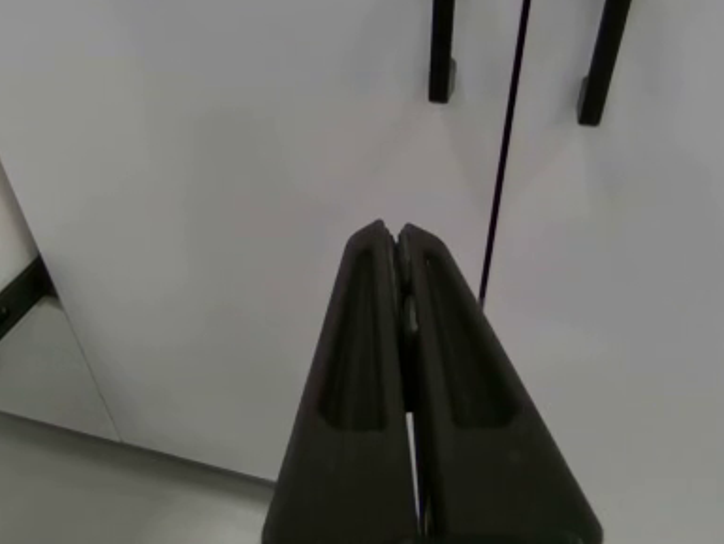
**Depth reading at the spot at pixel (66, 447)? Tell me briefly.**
The depth at the spot at pixel (66, 447) is 795mm.

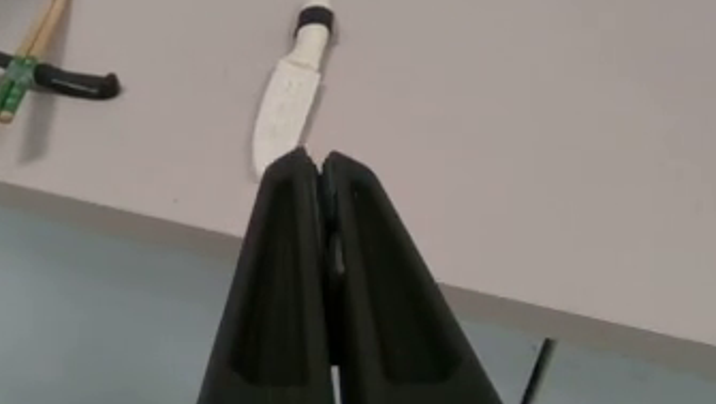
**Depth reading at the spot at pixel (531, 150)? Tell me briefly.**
The depth at the spot at pixel (531, 150) is 381mm.

